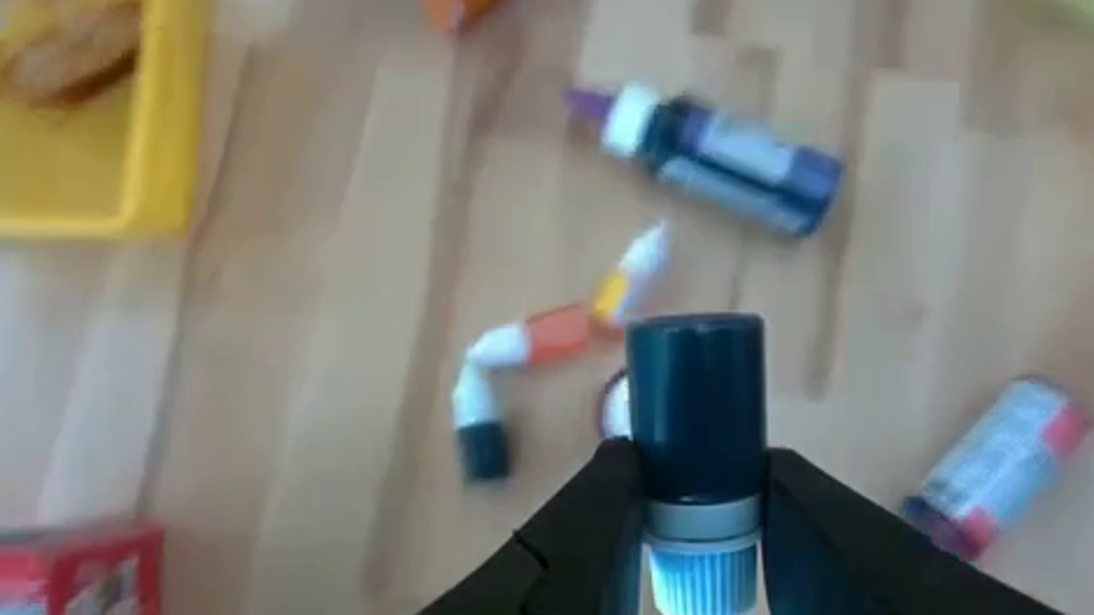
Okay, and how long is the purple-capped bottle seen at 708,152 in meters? Physically, the purple-capped bottle seen at 708,152 is about 0.118 metres in length.
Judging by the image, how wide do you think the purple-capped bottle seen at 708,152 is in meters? The purple-capped bottle seen at 708,152 has a width of 0.034 metres.
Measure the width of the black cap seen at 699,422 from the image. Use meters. The black cap seen at 699,422 is roughly 0.017 metres across.
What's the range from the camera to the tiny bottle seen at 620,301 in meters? From the viewpoint of this photo, the tiny bottle seen at 620,301 is 0.307 metres away.
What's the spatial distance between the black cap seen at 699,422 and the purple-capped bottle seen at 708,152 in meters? Measured in 3D, the distance from the black cap seen at 699,422 to the purple-capped bottle seen at 708,152 is 0.225 metres.
